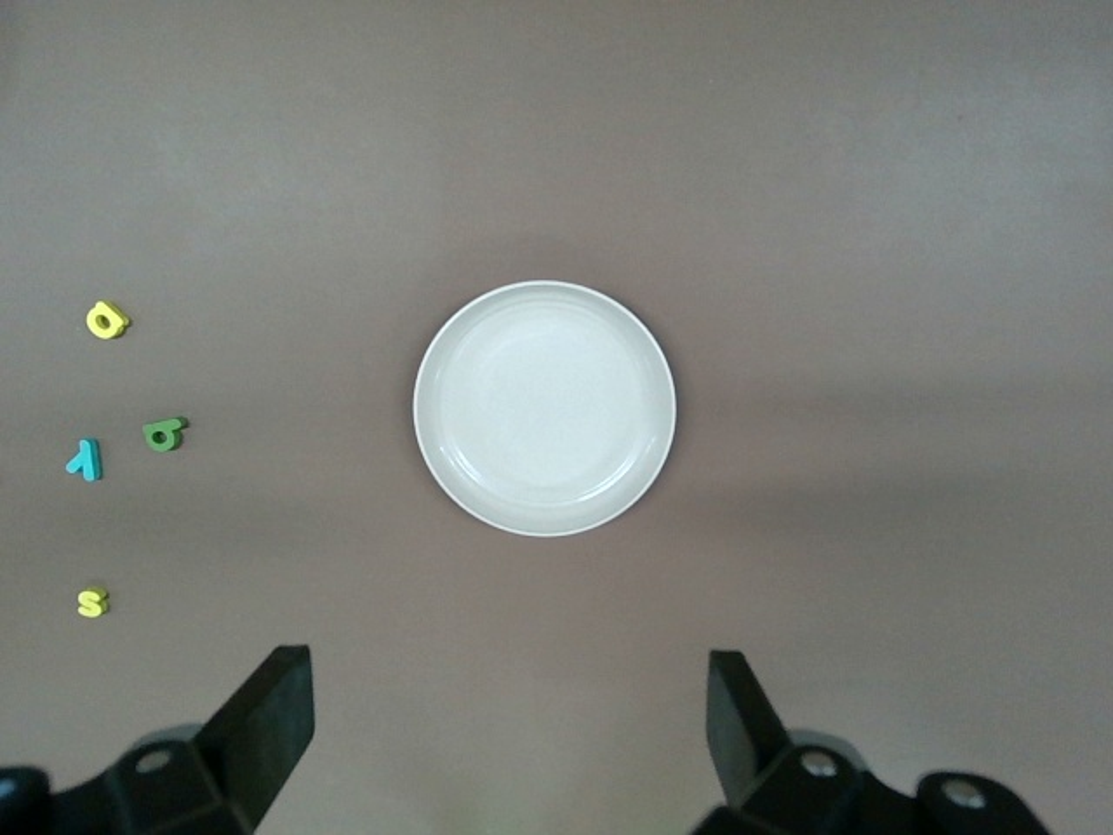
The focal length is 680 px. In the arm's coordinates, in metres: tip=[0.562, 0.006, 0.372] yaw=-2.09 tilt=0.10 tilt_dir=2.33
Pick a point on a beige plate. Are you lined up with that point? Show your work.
Beige plate: at (545, 406)
Spot straight below the gripper: (555, 398)
Error right in the image ≈ -0.008 m
Error up in the image ≈ -0.006 m
Image right, in the arm's axes = (cos(yaw), sin(yaw)) = (cos(-2.09), sin(-2.09)) = (-0.496, -0.868)
Image up, in the arm's axes = (-sin(yaw), cos(yaw)) = (0.868, -0.496)
Move = error right × image right + error up × image up = -0.008 × (-0.496, -0.868) + (-0.006) × (0.868, -0.496) = (-0.001, 0.010) m
Goal = tip + move = (0.562, 0.006) + (-0.001, 0.010) = (0.561, 0.016) m
Length of the move = √((-0.001)² + 0.010²) = 0.010 m
Lined up (within 0.02 m)? 0.010 < 0.02, so yes
